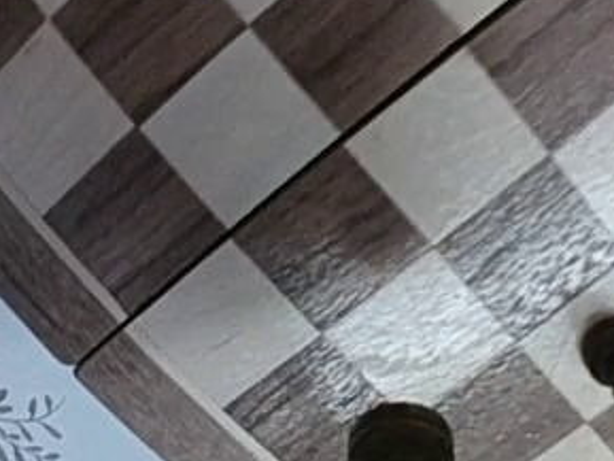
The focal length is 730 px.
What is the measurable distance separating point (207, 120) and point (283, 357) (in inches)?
2.12

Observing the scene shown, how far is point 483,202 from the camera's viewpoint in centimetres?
14.4

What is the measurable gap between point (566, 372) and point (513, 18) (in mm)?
80

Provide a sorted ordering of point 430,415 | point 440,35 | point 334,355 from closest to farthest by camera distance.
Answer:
point 430,415
point 440,35
point 334,355

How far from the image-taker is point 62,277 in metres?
0.156

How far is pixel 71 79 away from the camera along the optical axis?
0.143 m

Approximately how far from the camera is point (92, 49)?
5.53 inches

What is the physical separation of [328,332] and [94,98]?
69 millimetres

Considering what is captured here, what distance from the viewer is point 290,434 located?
16.4 cm

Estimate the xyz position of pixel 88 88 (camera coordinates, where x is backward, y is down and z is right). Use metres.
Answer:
(-0.143, -0.028, -0.045)

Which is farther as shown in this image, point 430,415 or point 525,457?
point 525,457

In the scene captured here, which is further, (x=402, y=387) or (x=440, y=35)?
(x=402, y=387)

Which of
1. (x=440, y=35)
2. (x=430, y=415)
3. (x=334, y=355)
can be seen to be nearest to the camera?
(x=430, y=415)

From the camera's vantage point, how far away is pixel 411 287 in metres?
0.150

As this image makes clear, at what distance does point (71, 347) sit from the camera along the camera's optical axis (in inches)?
6.34

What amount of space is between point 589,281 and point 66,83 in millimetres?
118

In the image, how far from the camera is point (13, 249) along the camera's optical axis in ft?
0.508

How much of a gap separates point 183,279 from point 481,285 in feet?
0.207

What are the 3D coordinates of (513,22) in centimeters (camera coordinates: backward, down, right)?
(-13.2, -4.0, 4.0)

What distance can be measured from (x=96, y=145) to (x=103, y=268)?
2.7 centimetres

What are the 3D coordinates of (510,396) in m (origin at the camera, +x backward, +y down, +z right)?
(-0.157, 0.038, 0.046)

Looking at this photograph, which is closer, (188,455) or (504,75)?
(504,75)

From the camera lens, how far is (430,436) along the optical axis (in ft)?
0.343
